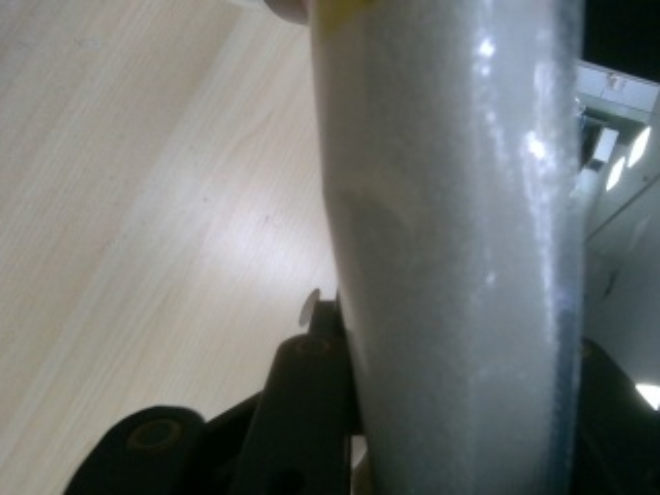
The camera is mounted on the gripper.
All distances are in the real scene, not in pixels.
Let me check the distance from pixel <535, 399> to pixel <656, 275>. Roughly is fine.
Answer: Around 339 cm
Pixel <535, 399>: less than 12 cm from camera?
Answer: Yes
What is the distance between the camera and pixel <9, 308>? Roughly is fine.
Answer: Around 20 cm
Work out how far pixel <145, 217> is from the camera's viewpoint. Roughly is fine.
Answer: Around 25 cm
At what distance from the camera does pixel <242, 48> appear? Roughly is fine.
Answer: Around 26 cm
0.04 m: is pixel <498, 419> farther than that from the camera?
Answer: Yes
